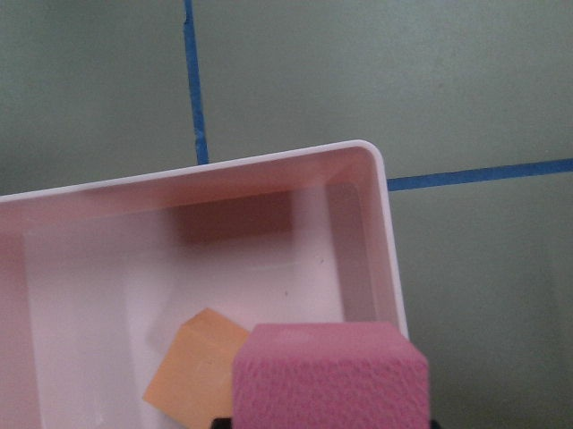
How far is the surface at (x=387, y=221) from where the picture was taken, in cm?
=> Approx. 23.5 centimetres
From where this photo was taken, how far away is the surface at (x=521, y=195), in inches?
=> Approx. 12.7 inches
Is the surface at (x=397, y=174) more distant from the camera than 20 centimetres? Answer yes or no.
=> Yes
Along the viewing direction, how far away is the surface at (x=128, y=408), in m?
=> Approx. 0.356 metres
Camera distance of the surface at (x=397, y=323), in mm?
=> Approx. 236 millimetres
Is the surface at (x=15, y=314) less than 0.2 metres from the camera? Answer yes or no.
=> No
